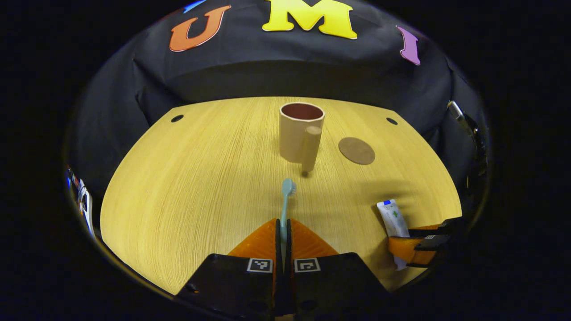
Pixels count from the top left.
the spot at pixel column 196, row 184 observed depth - 25.8 cm.
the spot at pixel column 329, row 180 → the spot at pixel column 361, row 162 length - 10.8 cm.
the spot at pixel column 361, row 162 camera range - 30.8 cm.
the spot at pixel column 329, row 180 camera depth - 27.4 cm.
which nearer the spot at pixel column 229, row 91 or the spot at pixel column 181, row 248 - The spot at pixel column 181, row 248.
